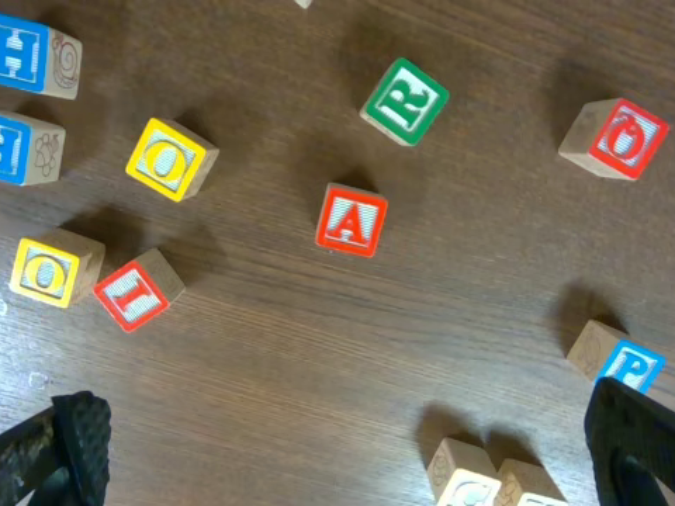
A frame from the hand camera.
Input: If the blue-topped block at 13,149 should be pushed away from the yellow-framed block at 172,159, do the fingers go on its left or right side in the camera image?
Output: Right
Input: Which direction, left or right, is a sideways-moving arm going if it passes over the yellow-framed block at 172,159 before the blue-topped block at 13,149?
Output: Left
